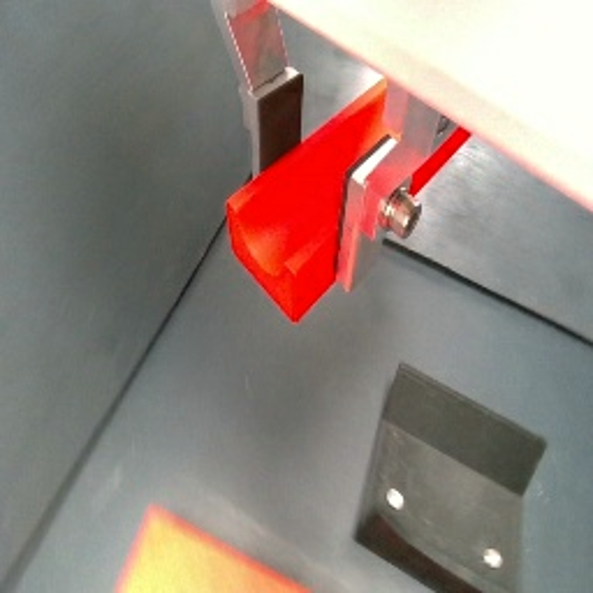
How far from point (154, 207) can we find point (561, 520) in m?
0.40

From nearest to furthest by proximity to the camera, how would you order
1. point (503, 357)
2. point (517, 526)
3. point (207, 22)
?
point (517, 526) → point (503, 357) → point (207, 22)

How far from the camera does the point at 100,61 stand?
30.0cm

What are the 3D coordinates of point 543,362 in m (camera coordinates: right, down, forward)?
(0.249, 0.047, 0.352)

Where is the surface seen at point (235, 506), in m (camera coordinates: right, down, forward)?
(-0.042, 0.120, 0.278)

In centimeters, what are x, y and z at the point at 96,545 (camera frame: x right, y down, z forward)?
(-14.0, 13.4, 26.0)

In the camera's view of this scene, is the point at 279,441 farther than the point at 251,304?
No

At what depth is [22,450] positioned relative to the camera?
25.1cm

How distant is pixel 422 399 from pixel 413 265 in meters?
0.13

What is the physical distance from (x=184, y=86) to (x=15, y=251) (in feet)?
0.63

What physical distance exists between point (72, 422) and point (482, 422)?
0.32 m

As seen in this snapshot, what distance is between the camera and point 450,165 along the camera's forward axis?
36.9cm

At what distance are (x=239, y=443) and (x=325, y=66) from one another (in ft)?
0.99

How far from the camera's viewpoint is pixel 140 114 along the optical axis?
32.3cm

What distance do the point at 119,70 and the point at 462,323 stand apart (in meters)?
0.37

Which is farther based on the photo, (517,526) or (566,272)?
(566,272)

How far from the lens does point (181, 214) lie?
35.1cm

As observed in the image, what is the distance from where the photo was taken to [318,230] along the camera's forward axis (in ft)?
0.47

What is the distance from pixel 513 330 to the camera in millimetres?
366

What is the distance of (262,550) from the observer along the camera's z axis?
0.27 meters

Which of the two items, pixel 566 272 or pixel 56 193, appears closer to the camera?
pixel 56 193

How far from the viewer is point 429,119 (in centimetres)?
10.1

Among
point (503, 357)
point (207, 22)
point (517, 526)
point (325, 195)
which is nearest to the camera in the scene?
point (325, 195)
